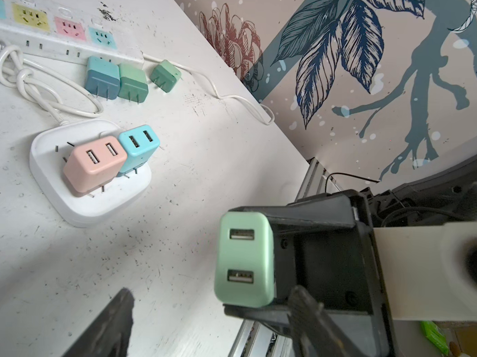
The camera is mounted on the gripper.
If the blue plug at pixel (138,147) gets towed away from the middle of the image, which side goes first, left or right?
=> left
Suppose the blue plug at pixel (138,147) gets flicked horizontally so it crosses the whole picture before leaving. Does it go right or left?
=> right
Viewing this photo on a small screen that starts at the top and scrolls down, which of the blue plug at pixel (138,147) or the white square socket block at pixel (83,212) comes into view first?
=> the blue plug
If I slice the image with a vertical cut through the gripper, which piece, right or left, would not contain the white square socket block at pixel (83,212)?
=> right
